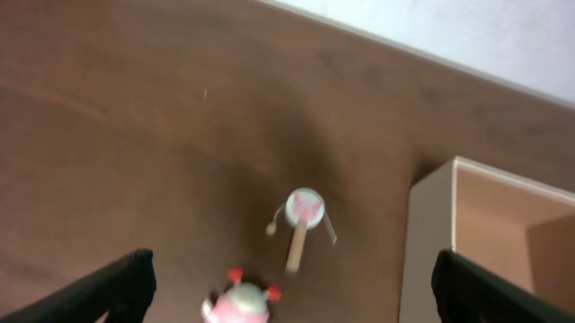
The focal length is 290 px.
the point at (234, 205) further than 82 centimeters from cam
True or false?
false
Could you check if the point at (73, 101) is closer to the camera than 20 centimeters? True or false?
false
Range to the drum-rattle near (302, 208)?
37.5 centimeters
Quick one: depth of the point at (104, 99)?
41.1 centimeters
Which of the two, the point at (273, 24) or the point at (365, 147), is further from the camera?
the point at (273, 24)
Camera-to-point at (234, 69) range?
47.2 centimeters
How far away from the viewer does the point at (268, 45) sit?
50.8 centimeters
